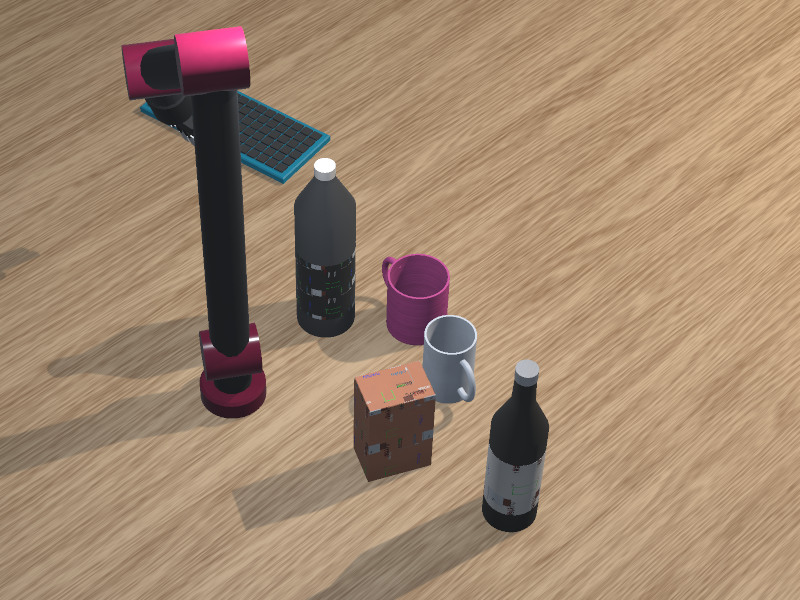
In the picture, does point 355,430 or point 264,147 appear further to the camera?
point 264,147

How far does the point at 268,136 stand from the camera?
9.362ft

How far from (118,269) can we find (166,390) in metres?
0.258

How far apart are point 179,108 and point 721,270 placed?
901mm

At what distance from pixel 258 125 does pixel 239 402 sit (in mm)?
607

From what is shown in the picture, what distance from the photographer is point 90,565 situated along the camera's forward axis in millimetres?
2294

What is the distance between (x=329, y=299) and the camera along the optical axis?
2.516 metres

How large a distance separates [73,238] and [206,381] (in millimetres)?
394

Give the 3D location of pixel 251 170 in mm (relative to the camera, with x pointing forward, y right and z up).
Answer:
(2818, -243, 212)

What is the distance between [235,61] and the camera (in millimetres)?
1991

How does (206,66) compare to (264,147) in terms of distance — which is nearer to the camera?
(206,66)

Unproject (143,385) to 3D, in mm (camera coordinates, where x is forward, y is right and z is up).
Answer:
(2505, -373, -124)

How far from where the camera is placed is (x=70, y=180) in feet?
9.155

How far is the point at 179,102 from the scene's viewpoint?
91.97 inches

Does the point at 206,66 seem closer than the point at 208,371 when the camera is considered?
Yes

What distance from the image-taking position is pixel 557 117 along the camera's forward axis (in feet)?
9.604

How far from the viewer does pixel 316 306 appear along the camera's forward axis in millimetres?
2529
